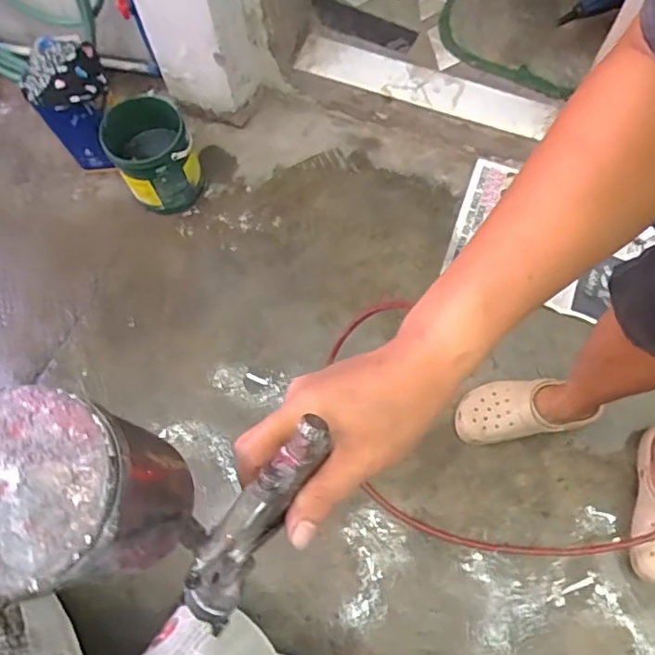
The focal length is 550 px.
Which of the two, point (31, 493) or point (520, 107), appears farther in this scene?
point (520, 107)

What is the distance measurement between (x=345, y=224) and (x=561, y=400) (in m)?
0.588

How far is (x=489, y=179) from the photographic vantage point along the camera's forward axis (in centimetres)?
128.4

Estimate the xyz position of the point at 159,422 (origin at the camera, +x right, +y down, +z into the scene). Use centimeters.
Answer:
(-34.7, 19.6, 113.6)

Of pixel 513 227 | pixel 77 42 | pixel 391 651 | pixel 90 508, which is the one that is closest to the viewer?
pixel 90 508

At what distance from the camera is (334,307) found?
1211 millimetres

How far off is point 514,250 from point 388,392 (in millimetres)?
114

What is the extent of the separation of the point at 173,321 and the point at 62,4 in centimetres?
83.7

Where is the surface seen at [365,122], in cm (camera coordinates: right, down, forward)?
(9.1, -49.6, 133.5)

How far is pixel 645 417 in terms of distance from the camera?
1158mm

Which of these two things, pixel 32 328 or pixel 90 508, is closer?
pixel 90 508

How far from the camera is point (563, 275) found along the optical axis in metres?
0.335

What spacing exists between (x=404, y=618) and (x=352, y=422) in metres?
0.856

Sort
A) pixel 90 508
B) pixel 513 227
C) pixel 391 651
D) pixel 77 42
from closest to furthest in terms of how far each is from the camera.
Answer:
1. pixel 90 508
2. pixel 513 227
3. pixel 391 651
4. pixel 77 42

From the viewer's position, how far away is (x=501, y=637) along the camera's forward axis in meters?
0.991

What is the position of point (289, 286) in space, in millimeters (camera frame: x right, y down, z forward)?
(-83, -92, 1222)

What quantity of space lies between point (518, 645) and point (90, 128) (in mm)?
1340

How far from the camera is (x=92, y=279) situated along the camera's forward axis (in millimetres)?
1222

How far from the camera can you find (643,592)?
1008 mm

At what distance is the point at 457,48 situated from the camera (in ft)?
4.088

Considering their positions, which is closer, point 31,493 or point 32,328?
point 31,493

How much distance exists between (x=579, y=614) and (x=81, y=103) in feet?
4.566

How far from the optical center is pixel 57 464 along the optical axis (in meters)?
0.208
